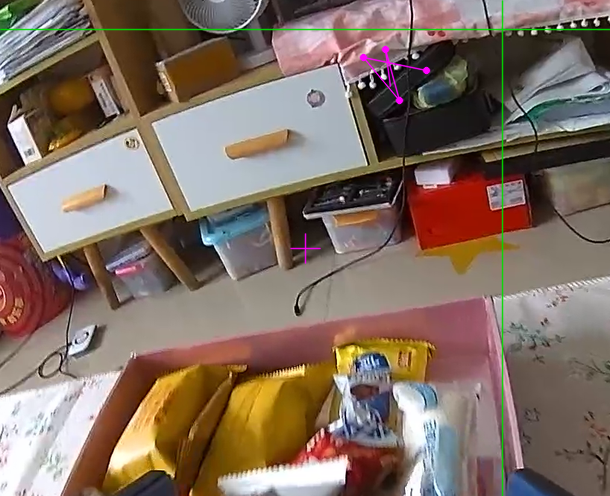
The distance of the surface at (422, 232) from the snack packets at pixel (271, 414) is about 828 mm.
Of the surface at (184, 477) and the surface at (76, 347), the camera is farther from the surface at (76, 347).
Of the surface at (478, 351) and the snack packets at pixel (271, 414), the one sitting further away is the surface at (478, 351).
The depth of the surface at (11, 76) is 982 mm.
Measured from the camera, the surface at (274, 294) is 1118 mm away.
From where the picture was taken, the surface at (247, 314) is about 1087 mm away.
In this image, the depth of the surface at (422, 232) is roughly 1063 mm.
